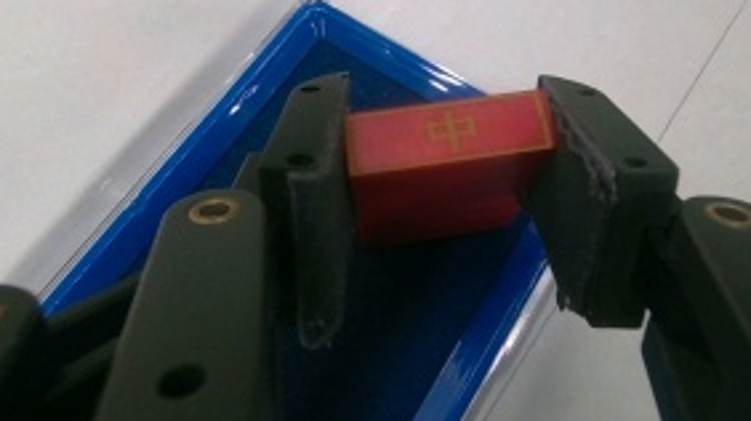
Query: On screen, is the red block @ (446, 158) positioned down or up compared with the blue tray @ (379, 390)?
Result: up
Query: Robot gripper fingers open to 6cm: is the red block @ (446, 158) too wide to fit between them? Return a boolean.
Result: false
